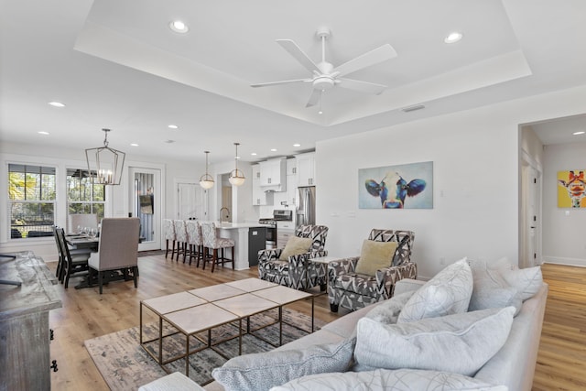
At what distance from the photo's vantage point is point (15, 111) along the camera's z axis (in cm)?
416

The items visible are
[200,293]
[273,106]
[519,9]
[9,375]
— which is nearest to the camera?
[9,375]

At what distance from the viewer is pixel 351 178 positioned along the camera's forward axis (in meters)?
5.61

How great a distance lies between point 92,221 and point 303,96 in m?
5.18

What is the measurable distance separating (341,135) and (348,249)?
2.12 meters

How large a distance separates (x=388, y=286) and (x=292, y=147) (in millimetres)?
4434

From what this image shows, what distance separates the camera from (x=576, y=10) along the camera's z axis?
2111mm

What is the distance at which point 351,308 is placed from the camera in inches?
126

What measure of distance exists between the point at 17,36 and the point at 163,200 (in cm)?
619

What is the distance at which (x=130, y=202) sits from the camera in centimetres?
767

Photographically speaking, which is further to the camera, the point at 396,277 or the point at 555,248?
the point at 555,248

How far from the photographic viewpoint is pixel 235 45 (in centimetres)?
293

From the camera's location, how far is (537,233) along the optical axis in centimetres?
616

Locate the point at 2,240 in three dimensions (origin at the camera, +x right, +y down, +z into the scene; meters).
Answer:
(-5.78, 0.89, 6.02)

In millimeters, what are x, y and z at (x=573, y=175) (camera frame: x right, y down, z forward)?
(5741, -412, 6195)

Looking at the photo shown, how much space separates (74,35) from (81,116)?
2498mm

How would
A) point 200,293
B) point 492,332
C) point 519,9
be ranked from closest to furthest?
1. point 492,332
2. point 519,9
3. point 200,293

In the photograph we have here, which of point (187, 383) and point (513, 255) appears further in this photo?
point (513, 255)

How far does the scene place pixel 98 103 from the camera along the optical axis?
12.7ft

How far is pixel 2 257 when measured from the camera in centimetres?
188

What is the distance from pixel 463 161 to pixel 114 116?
5054mm

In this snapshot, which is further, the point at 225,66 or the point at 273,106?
the point at 273,106

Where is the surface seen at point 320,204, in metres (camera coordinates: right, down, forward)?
(0.54, 0.18, 6.09)
